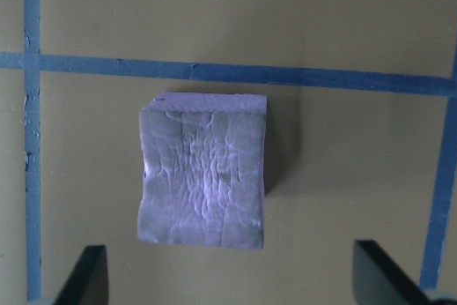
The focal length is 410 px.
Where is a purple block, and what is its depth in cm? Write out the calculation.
Position in the image: (203, 171)
Edge pixels: (144, 169), (263, 172)
Size in the image = √((263 - 144)² + (172 - 169)²) = 119 px
True size ≈ 5.0 cm
Distance from the camera = focal length × true size / size in the image = 410 × 5.0 / 119 = 17.2 cm
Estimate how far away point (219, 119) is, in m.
0.166
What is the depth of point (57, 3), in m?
0.230
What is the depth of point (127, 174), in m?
0.242
